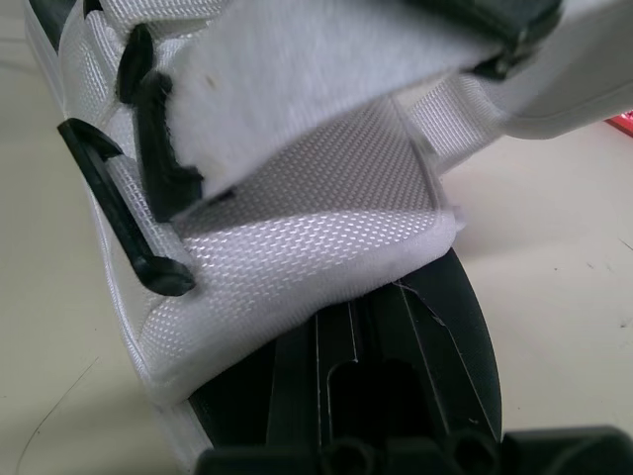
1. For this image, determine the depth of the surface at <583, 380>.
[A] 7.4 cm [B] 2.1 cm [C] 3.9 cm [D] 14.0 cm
[D]
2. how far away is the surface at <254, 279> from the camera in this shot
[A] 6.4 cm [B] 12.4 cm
[A]
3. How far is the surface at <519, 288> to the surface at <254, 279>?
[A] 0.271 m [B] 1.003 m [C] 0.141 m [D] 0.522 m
[C]
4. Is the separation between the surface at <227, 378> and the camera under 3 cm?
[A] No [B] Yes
[A]
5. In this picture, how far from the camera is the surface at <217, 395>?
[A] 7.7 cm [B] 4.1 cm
[A]
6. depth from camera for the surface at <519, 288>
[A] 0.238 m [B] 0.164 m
[B]
